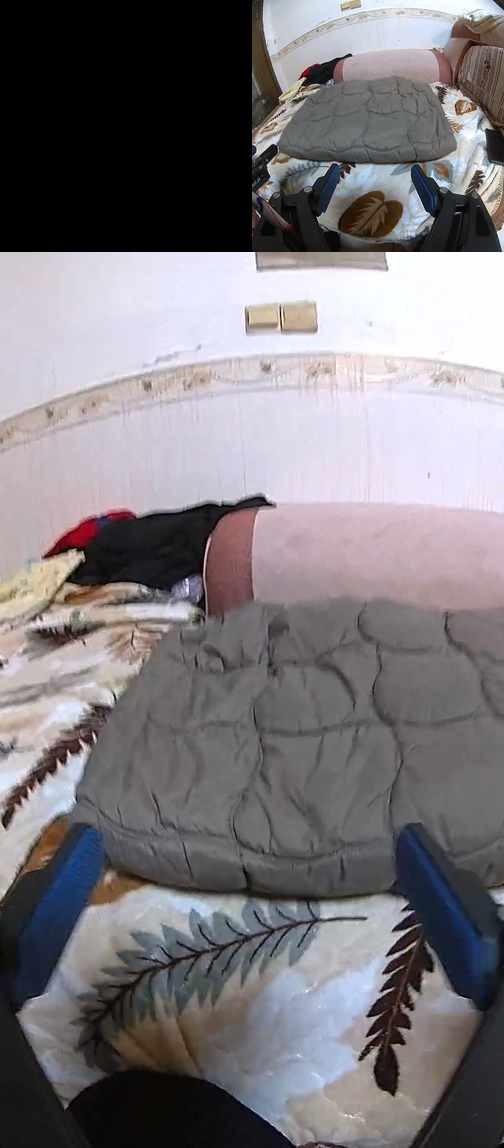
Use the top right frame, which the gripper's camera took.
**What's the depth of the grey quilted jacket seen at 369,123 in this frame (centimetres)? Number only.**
27.8

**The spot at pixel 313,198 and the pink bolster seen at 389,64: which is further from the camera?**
pink bolster seen at 389,64

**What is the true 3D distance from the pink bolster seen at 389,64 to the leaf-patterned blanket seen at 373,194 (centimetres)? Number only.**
69.7

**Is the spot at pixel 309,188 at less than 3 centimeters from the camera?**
no

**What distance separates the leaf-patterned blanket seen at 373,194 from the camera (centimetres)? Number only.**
22.7

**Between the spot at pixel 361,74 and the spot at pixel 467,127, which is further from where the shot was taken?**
spot at pixel 361,74

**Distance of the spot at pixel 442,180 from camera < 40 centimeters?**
yes

